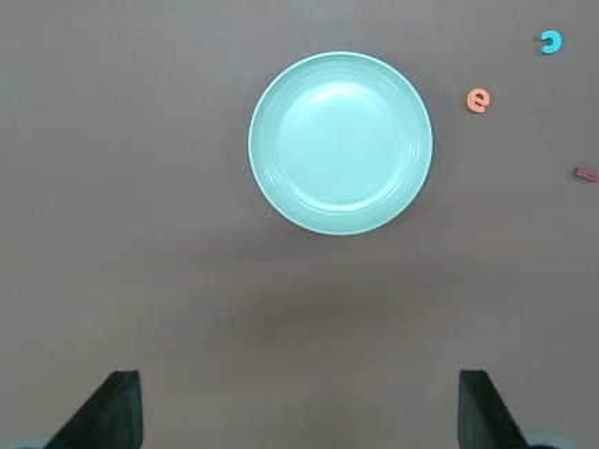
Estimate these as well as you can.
claw alignment to the green plate at (339, 135): 1 centimetre to the right and 7 centimetres up
tool tip to the green plate at (339, 135) along axis: 44 centimetres
